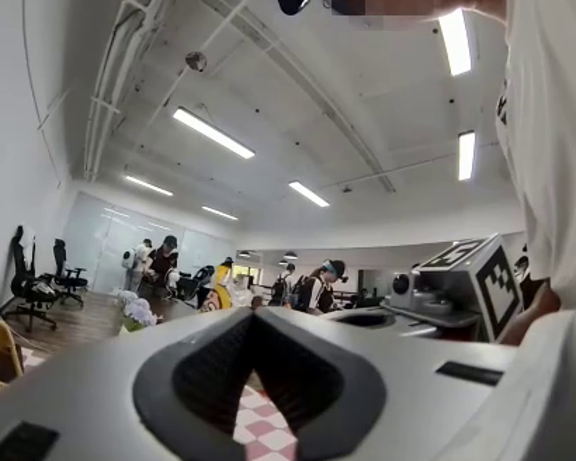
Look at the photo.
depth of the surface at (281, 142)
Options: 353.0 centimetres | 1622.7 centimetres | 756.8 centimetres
353.0 centimetres
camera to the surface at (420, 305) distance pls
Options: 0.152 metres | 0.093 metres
0.152 metres
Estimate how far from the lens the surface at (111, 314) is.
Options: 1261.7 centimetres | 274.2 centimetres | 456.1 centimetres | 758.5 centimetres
274.2 centimetres
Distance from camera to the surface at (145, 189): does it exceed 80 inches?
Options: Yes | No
Yes
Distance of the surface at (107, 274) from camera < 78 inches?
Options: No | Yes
No
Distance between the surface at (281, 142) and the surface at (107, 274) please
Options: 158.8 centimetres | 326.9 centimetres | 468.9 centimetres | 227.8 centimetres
468.9 centimetres
